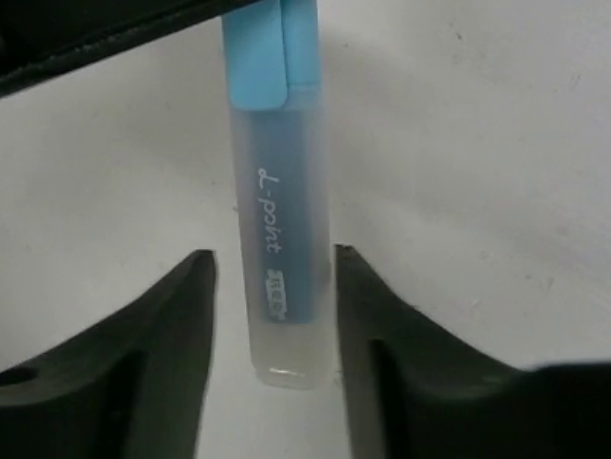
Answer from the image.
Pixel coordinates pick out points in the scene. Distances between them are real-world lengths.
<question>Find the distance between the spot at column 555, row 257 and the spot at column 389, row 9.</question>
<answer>4.3 in.</answer>
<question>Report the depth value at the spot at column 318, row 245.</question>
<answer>5.7 in.</answer>
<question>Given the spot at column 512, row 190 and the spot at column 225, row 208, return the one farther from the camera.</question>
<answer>The spot at column 225, row 208.</answer>
